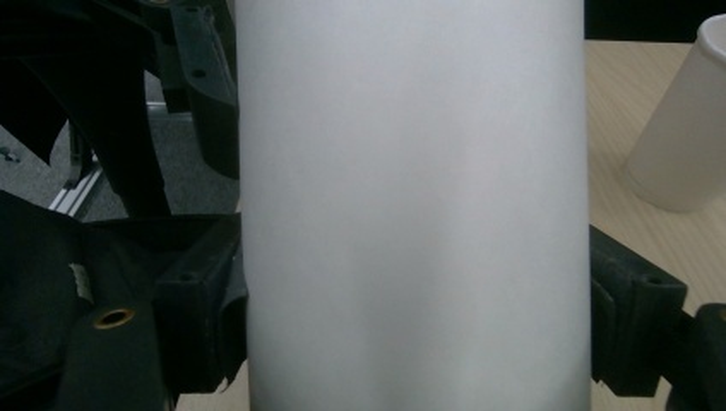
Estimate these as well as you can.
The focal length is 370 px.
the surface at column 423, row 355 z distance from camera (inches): 2.3
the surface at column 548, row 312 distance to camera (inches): 2.4
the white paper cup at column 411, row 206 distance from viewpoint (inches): 2.3
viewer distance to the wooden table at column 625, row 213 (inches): 10.6
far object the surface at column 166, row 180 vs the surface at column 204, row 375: surface at column 166, row 180
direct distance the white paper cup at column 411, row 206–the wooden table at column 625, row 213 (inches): 11.0
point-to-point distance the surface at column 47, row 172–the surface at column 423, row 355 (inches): 52.0
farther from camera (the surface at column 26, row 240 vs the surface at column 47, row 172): surface at column 47, row 172
